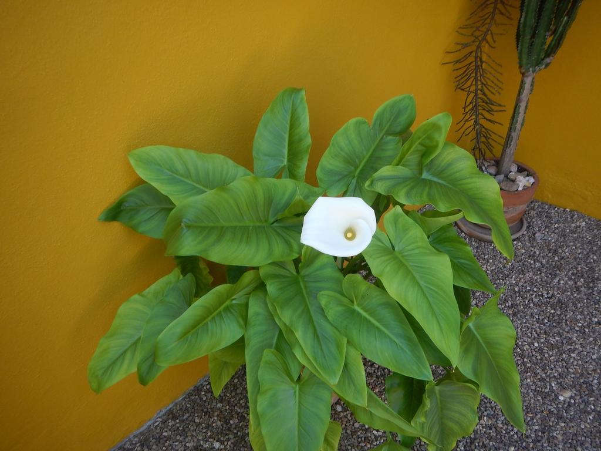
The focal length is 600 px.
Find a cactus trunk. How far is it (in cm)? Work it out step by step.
Pixel: (516, 123)
Opposite edges: (503, 174), (529, 72)
Span in the image = sqrt((529 - 503)**2 + (174 - 72)**2) = 105 px
Physical span ~ 32.9 cm
Depth = focal length * physical span / span in the image = 600 * 32.9 / 105 = 188.0 cm
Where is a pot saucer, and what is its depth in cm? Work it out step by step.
Pixel: (486, 231)
Opposite edges: (456, 225), (525, 229)
Span in the image = sqrt((525 - 456)**2 + (229 - 225)**2) = 69 px
Physical span ~ 23.1 cm
Depth = focal length * physical span / span in the image = 600 * 23.1 / 69 = 200.9 cm
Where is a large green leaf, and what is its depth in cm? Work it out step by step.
Pixel: (417, 278)
Opposite edges: (384, 217), (458, 354)
Span in the image = sqrt((458 - 384)**2 + (354 - 217)**2) = 156 px
Physical span ~ 30.1 cm
Depth = focal length * physical span / span in the image = 600 * 30.1 / 156 = 115.8 cm
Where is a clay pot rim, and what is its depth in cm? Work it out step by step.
Pixel: (526, 188)
Opposite edges: (490, 158), (537, 187)
Span in the image = sqrt((537 - 490)**2 + (187 - 158)**2) = 55 px
Physical span ~ 18.1 cm
Depth = focal length * physical span / span in the image = 600 * 18.1 / 55 = 197.5 cm
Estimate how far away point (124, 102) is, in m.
1.201
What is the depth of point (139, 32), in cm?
117.4
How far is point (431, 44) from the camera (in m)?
1.772
